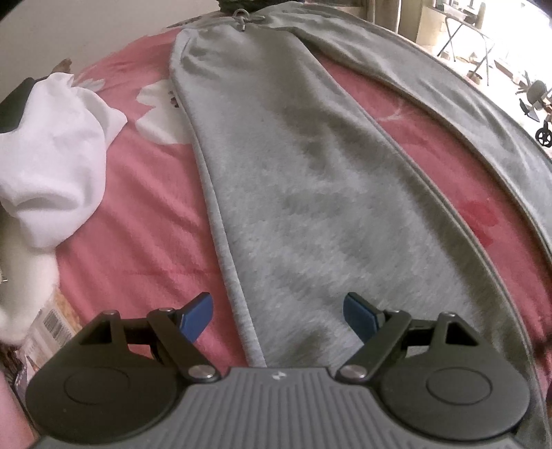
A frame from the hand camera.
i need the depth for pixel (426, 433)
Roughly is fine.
3 cm
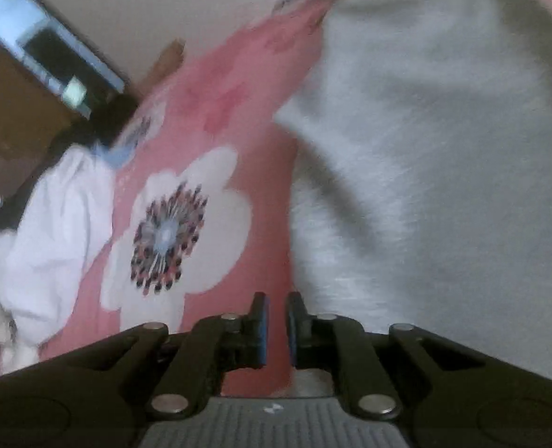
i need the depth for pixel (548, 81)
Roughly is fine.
14 cm
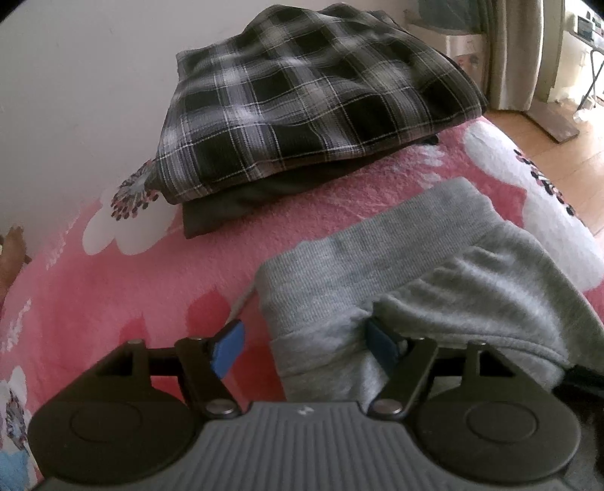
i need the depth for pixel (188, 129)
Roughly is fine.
18 cm
